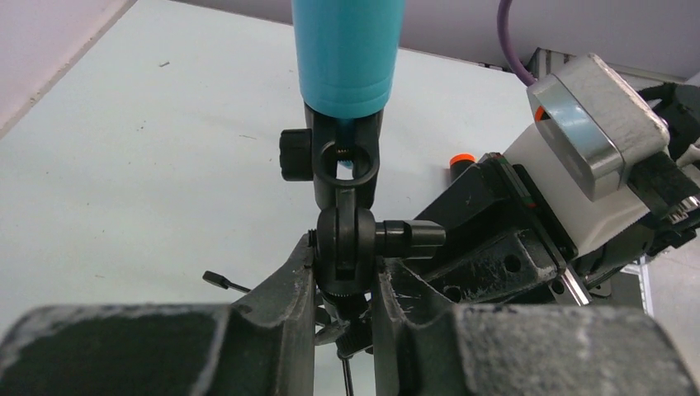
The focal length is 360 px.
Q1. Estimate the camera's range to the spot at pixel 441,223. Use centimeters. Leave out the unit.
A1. 17.5

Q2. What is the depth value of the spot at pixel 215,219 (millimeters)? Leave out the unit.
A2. 429

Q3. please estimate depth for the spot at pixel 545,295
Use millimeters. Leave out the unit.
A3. 158

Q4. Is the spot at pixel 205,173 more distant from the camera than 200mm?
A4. yes

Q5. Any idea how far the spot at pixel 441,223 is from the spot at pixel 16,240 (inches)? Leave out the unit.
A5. 19.3

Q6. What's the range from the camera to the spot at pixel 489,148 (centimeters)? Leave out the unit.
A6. 49.7

